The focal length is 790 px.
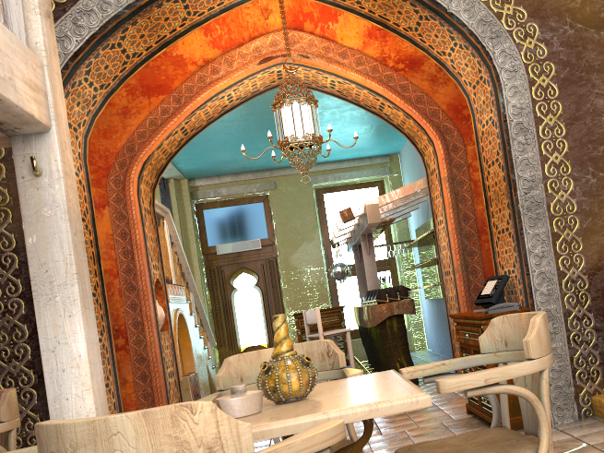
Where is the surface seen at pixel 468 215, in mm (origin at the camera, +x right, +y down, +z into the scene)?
(2083, -151, 9788)

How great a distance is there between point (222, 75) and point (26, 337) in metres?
4.45

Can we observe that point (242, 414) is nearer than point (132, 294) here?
Yes

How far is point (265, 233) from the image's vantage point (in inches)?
701

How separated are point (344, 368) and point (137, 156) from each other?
20.5 feet

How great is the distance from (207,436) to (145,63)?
6.33 meters

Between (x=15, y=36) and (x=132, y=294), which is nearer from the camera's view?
(x=15, y=36)

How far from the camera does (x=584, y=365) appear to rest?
21.2 feet

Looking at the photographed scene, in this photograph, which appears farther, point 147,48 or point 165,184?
point 165,184

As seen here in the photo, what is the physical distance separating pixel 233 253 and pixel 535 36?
1180 centimetres

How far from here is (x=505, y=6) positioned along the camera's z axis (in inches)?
267

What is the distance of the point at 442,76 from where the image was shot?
9.99m

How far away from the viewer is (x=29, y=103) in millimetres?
4209

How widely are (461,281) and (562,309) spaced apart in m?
3.24

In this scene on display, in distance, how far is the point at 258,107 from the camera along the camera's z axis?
12.4 meters

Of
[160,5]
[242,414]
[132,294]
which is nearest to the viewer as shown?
[242,414]

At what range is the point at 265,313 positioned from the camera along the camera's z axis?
17.7m

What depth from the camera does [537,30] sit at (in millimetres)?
6752

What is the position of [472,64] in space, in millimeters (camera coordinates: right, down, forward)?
(1524, -1497, 7144)

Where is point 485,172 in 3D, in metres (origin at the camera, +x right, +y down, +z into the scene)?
(1.76, -0.53, 7.54)

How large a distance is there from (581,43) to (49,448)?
19.5 ft

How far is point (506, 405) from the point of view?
342 centimetres

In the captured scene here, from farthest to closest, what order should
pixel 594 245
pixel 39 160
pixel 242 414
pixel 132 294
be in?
pixel 132 294
pixel 594 245
pixel 39 160
pixel 242 414
